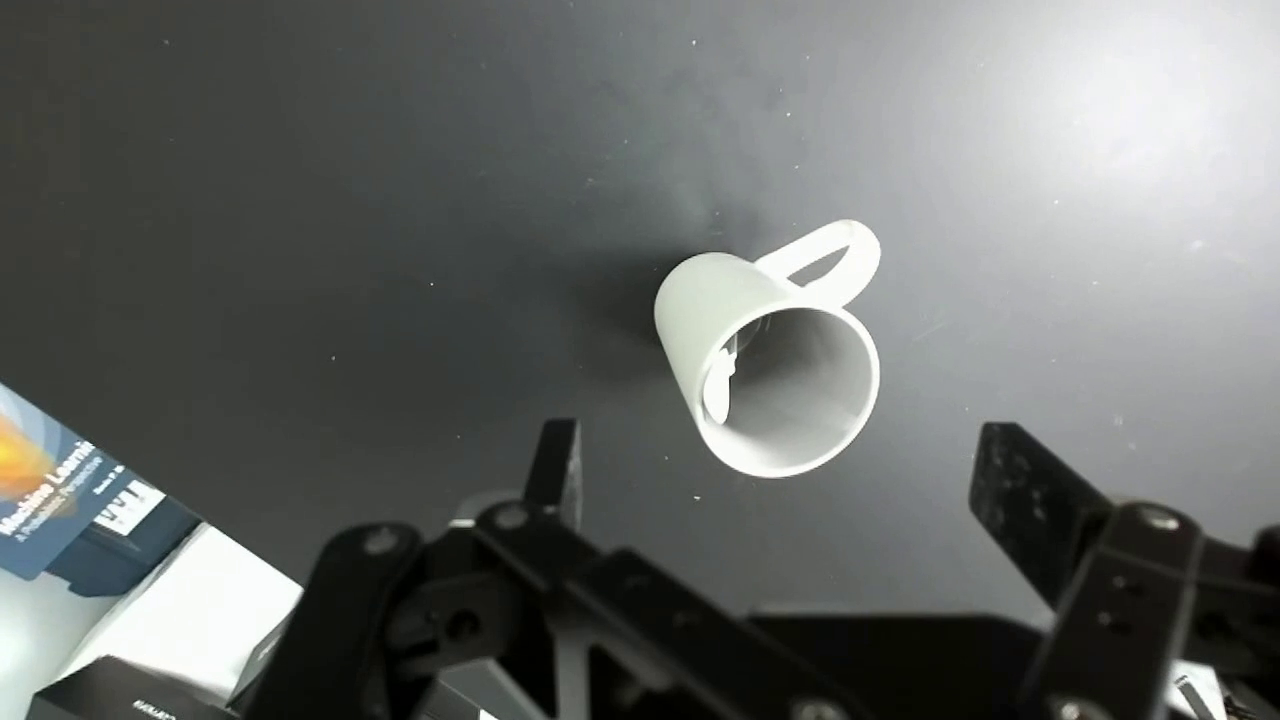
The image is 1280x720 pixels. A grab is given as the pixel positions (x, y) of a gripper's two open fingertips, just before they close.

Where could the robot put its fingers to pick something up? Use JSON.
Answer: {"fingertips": [[677, 422], [785, 265]]}

